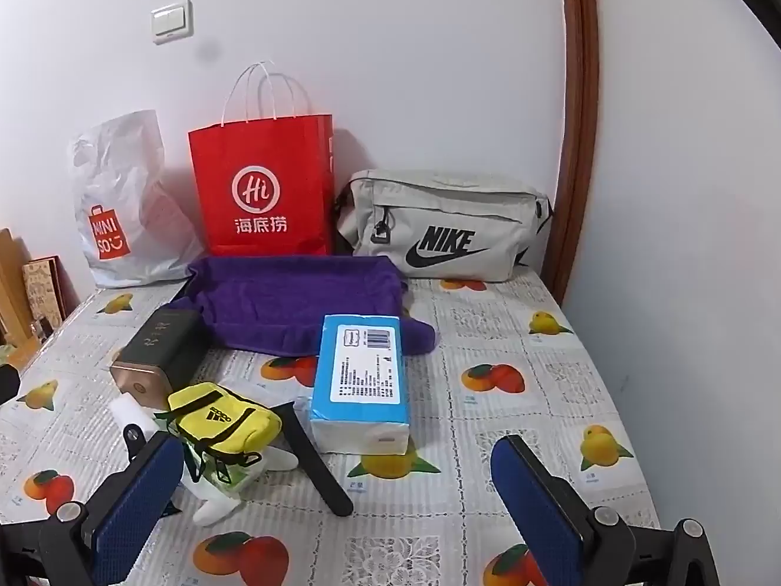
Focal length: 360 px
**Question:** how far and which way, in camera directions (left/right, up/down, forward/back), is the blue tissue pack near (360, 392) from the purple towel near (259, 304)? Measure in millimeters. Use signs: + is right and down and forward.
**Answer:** +145, +98, -230

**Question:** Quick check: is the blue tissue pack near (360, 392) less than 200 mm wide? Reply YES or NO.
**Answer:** YES

